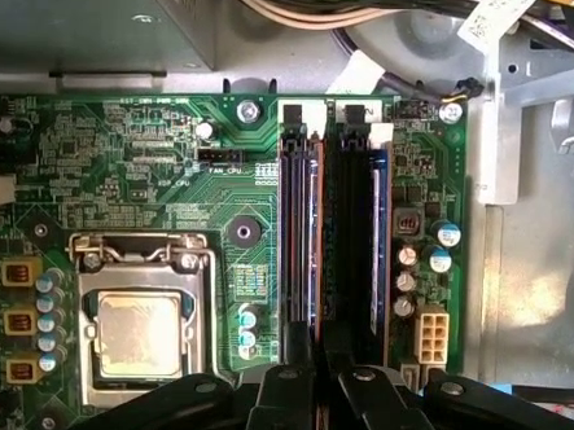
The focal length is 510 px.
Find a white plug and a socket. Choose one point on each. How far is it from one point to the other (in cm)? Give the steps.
White plug: at (428, 338), depth ≈ 17.9 cm
Socket: at (136, 333), depth ≈ 18.7 cm
Gap across the image ≈ 10.4 cm
Depth gap = 18.7 - 17.9 = 0.8 cm
Straight-line distance = √(gap across the image² + depth gap²) = √(10.4² + 0.8²) = 10.4 cm
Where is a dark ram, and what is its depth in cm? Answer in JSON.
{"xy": [346, 249], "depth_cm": 16.7}
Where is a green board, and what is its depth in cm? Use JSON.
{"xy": [172, 156], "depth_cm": 18.5}
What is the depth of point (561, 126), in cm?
19.6
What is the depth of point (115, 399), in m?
0.19
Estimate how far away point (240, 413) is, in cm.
10.8
